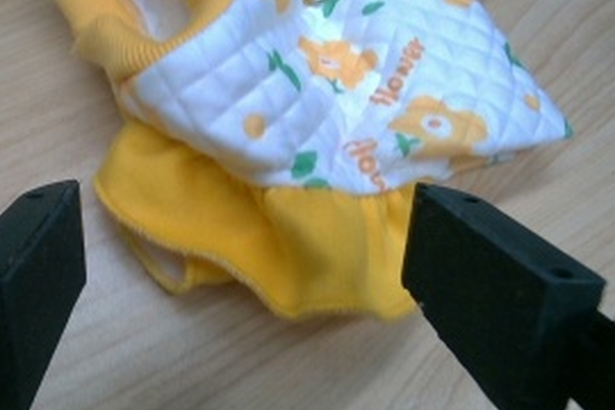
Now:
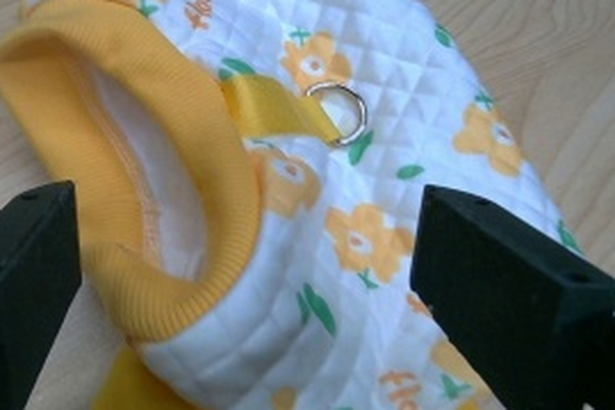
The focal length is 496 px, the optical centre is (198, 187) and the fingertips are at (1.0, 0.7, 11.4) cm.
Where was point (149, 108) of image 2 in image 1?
out of view
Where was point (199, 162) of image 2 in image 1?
out of view
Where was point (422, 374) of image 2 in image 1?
[379, 136]
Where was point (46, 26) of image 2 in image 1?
out of view
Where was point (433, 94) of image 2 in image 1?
out of view
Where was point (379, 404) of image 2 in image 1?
[341, 160]
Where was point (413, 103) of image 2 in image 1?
out of view
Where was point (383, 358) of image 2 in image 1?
[347, 135]
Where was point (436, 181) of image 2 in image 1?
[396, 13]
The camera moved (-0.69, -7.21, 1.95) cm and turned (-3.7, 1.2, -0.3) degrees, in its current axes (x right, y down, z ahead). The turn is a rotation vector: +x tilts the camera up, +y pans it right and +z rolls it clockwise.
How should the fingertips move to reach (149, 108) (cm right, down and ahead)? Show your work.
In image 1: out of view, so can't triangulate
Depth by eye ≈ 14.3 cm
Right of the camera = (x - centre x) * depth / focal length = (149 - 198) * 14.3 / 496 = -1.4 cm
Down from the camera = (y - centre y) * depth / focal length = (108 - 187) * 14.3 / 496 = -2.3 cm
Offset = (right, down, depth) - fingertips = (-1.4, -2.3, 14.3) - (1.0, 0.7, 11.4) = (-2.4, -3.0, 2.9) cm
Would closing now pinch that exact spot? no
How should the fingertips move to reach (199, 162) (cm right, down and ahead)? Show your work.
In image 1: out of view, so can't triangulate
Depth by eye ≈ 13.3 cm
Right of the camera = (x - centre x) * depth / focal length = (199 - 198) * 13.3 / 496 = 0.0 cm
Down from the camera = (y - centre y) * depth / focal length = (162 - 187) * 13.3 / 496 = -0.7 cm
Offset = (right, down, depth) - fingertips = (0.0, -0.7, 13.3) - (1.0, 0.7, 11.4) = (-1.0, -1.4, 1.9) cm
Would closing now pinch that exact spot? no
